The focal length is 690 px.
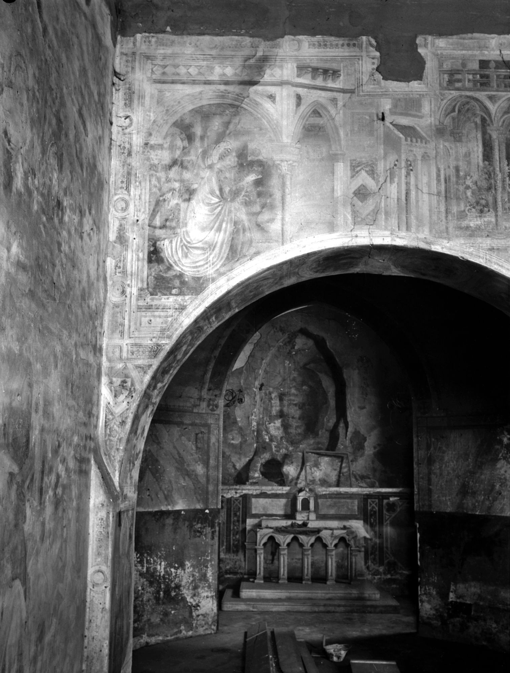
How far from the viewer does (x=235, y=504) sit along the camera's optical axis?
417 inches

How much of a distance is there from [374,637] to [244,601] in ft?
6.23

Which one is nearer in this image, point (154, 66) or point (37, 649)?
point (37, 649)

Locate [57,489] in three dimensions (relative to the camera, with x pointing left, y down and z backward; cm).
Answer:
(126, 97, -443)

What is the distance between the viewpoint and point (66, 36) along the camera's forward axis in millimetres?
4664

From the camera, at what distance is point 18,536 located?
3689mm

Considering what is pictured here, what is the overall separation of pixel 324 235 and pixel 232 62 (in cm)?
181

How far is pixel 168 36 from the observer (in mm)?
6254

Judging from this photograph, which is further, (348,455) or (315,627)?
(348,455)

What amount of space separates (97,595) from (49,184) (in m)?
3.03

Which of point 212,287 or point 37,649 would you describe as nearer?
point 37,649

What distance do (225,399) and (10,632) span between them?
295 inches

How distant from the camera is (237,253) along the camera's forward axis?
5.95 m

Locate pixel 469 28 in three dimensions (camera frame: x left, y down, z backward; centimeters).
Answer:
(-193, -278, -627)

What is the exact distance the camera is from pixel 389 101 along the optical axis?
6211 millimetres

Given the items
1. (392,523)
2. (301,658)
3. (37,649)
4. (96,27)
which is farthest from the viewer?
(392,523)

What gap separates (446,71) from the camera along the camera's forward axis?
6246 mm

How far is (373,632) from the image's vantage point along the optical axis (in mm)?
8594

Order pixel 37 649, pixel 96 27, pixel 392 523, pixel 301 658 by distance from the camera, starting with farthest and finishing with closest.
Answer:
pixel 392 523, pixel 301 658, pixel 96 27, pixel 37 649

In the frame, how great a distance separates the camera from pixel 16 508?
12.0 ft

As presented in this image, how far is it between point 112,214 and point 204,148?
3.30ft

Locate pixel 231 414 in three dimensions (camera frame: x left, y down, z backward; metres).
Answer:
(0.38, 1.26, -11.27)

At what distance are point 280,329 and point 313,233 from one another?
5.62 m
